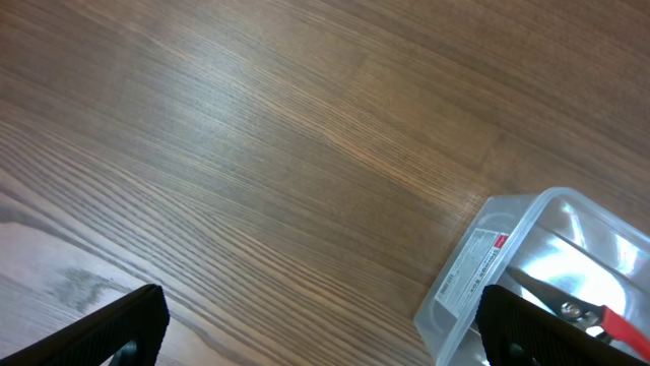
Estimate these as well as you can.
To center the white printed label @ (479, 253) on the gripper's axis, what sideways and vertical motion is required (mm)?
134 millimeters to the right and 107 millimeters down
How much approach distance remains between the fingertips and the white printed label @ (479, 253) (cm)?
15.9 centimeters
